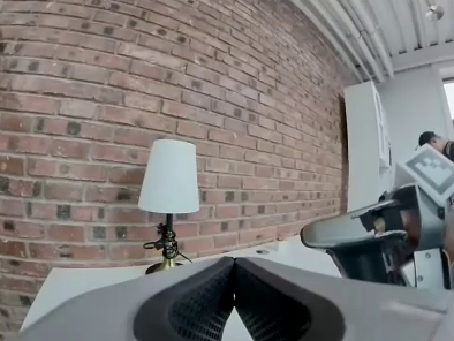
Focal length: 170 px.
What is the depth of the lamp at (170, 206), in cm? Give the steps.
True span ≈ 14.2 cm
Edge pixels: (140, 206), (198, 206)
Apparent span = 198 − 140 = 58 px
Distance from the camera = focal length × true span ÷ apparent span = 170 × 14.2 ÷ 58 = 41.6 cm
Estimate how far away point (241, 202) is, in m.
0.724
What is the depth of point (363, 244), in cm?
14.2
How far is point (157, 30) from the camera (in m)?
0.495
